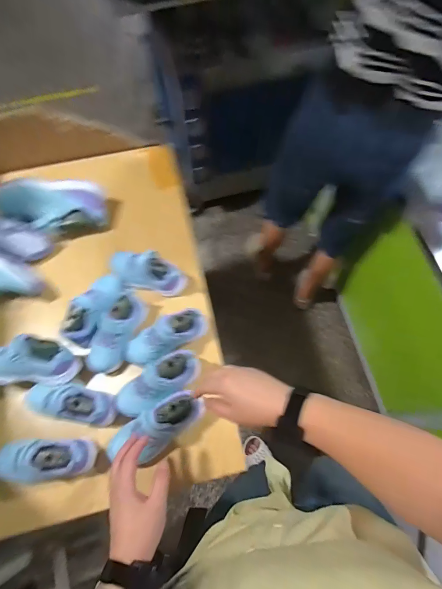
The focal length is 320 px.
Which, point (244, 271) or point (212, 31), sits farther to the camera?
point (244, 271)

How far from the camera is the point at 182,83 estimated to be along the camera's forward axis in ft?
3.800

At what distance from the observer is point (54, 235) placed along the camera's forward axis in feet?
2.417

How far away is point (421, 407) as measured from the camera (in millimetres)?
1000

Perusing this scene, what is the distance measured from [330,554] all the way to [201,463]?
15.77 inches

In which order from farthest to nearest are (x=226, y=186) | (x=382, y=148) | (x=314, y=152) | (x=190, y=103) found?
(x=226, y=186)
(x=190, y=103)
(x=314, y=152)
(x=382, y=148)

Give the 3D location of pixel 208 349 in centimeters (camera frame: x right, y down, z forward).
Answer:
(-2.5, 11.6, 65.4)

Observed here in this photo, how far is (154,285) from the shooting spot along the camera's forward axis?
66.1 centimetres

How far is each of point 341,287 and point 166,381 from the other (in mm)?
1014

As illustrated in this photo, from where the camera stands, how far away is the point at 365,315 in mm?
1249

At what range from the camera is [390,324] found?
113.8cm

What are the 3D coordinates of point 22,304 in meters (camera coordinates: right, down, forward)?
(-0.428, 0.023, 0.699)

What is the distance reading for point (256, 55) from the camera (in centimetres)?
111.8

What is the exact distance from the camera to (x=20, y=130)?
78.2 cm

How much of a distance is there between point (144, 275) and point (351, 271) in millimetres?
937

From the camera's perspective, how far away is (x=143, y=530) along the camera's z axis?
0.386m

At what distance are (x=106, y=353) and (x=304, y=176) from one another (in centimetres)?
67.9

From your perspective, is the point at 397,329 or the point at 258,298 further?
the point at 258,298

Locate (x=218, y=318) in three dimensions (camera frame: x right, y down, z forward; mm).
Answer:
(-8, 111, 1396)

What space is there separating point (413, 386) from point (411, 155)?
733 mm

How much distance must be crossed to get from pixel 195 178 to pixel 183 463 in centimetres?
114.0

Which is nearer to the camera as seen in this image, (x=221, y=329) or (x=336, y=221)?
(x=336, y=221)

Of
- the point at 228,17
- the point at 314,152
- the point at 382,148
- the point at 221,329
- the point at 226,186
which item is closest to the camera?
the point at 382,148
